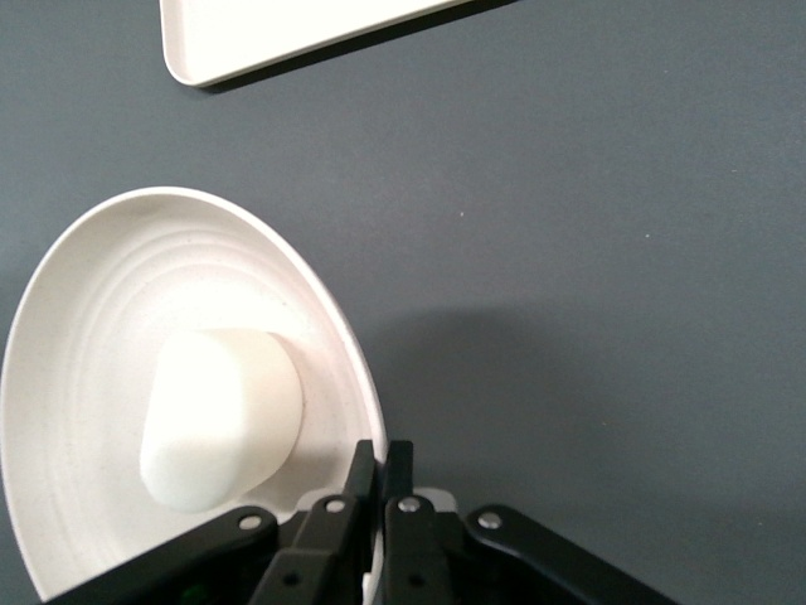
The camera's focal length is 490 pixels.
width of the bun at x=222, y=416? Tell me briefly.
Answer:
Edge to edge, the bun at x=222, y=416 spans 4.9 centimeters.
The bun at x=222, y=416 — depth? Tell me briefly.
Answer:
The camera is separated from the bun at x=222, y=416 by 15.1 centimeters.
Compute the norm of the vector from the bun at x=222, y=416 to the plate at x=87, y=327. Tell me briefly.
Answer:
Between the bun at x=222, y=416 and the plate at x=87, y=327, the distance is 9.6 centimeters.
